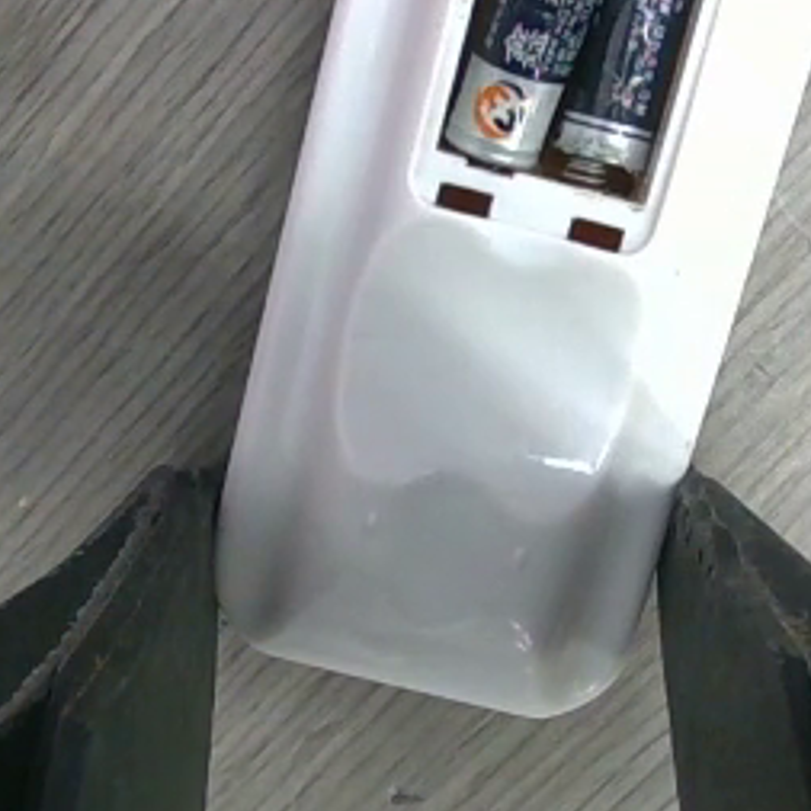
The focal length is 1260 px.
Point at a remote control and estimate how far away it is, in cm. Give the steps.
Pixel: (479, 360)
Opposite edges: (325, 45), (783, 157)
Apparent span = sqrt((783 - 325)**2 + (157 - 45)**2) = 471 px
True span ~ 4.8 cm
Depth = focal length * true span / apparent span = 1260 * 4.8 / 471 = 12.8 cm
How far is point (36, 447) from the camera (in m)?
0.15
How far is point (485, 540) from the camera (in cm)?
13.6
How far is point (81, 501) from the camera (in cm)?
15.2
